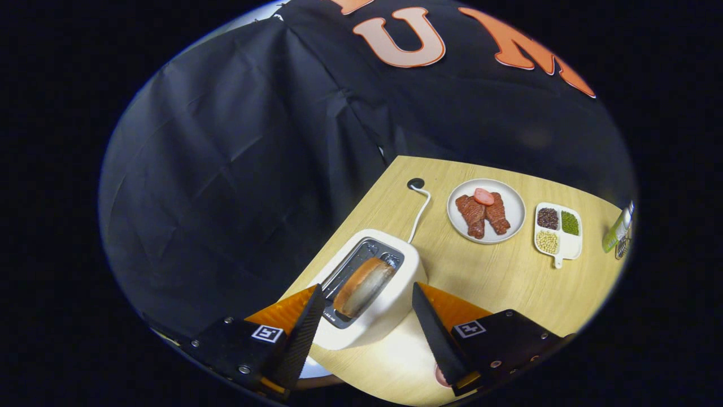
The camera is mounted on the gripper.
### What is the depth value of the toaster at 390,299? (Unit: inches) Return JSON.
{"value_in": 7.8}

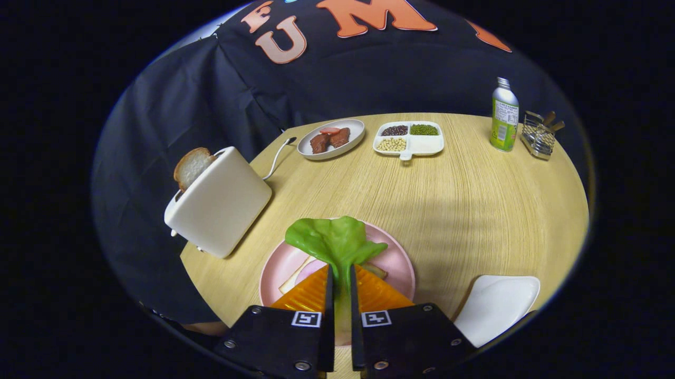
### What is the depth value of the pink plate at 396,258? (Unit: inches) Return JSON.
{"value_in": 6.9}

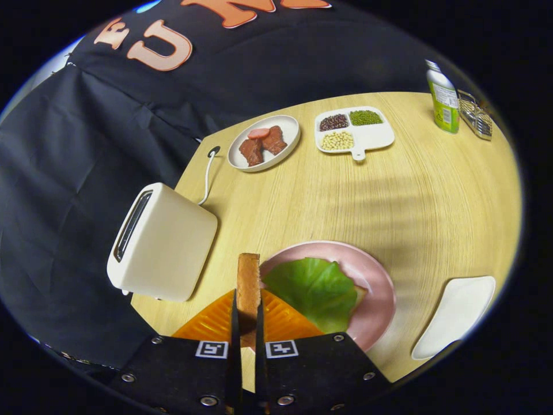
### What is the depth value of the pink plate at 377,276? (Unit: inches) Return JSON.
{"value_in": 7.0}

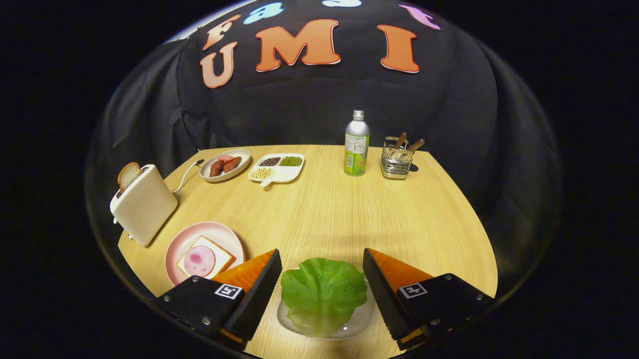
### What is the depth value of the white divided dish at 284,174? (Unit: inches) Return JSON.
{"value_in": 17.8}

